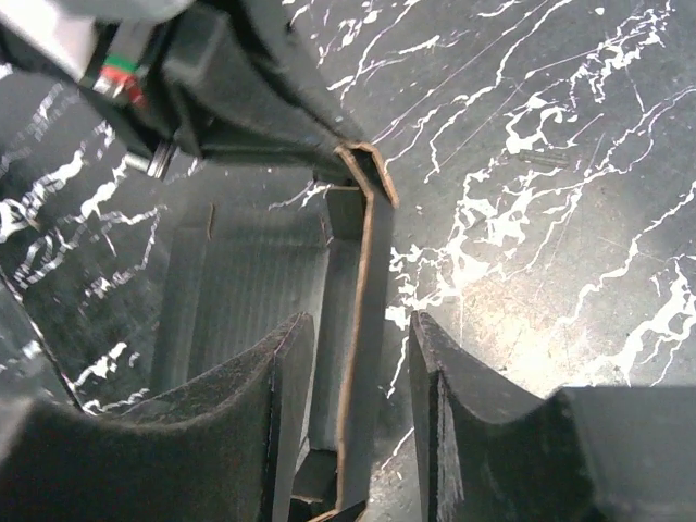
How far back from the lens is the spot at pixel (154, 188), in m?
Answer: 0.326 meters.
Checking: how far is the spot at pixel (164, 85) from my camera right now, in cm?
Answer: 14.1 centimeters.
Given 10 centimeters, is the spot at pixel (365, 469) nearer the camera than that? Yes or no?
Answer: No.
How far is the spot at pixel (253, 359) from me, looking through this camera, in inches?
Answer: 4.1 inches.
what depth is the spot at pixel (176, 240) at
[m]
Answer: 0.316 meters.
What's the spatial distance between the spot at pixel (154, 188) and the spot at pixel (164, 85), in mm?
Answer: 199 millimeters.
